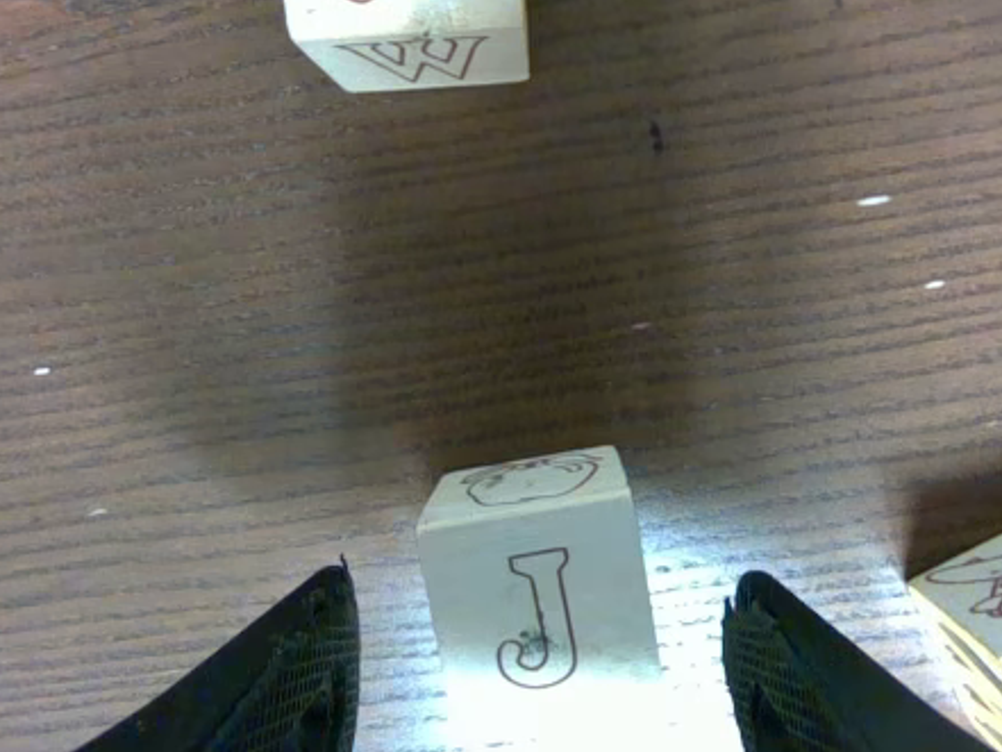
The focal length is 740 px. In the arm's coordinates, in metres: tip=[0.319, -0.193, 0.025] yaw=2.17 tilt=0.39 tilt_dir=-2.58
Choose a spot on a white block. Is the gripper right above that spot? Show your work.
White block: at (530, 555)
Going straight down, the gripper lands at: (536, 597)
Error right in the image: about -0.001 m
Error up in the image: about 0.006 m
Image right, in the arm's axes = (cos(yaw), sin(yaw)) = (cos(2.17), sin(2.17)) = (-0.564, 0.826)
Image up, in the arm's axes = (-sin(yaw), cos(yaw)) = (-0.826, -0.564)
Move = error right * image right + error up * image up = -0.001 * (-0.564, 0.826) + 0.006 * (-0.826, -0.564) = (-0.004, -0.004) m
Goal = tip + move = (0.319, -0.193) + (-0.004, -0.004) = (0.315, -0.197) m
Length of the move = sqrt((-0.004)^2 + (-0.004)^2) = 0.006 m
Lined up (within 0.02 m)? 0.006 < 0.02, so yes
